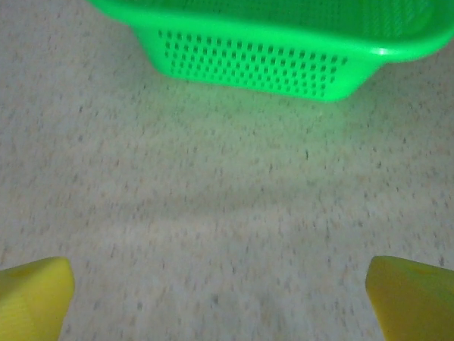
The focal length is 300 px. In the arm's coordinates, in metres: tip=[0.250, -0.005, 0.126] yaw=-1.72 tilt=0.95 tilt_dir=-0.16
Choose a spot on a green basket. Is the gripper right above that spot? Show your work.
Green basket: at (309, 37)
Where the gripper would land: (217, 297)
Offset right in the image ≈ 0.054 m
Offset up in the image ≈ 0.129 m
Image right, in the arm's axes = (cos(yaw), sin(yaw)) = (cos(-1.72), sin(-1.72)) = (-0.149, -0.989)
Image up, in the arm's axes = (-sin(yaw), cos(yaw)) = (0.989, -0.149)
Move = offset right · image right + offset up · image up = 0.054 · (-0.149, -0.989) + 0.129 · (0.989, -0.149) = (0.120, -0.073) m
Target = tip + move = (0.250, -0.005) + (0.120, -0.073) = (0.370, -0.078) m
Length of the move = √(0.120² + (-0.073)²) = 0.140 m
Lined up (within 0.02 m)? 0.140 ≥ 0.02, so no
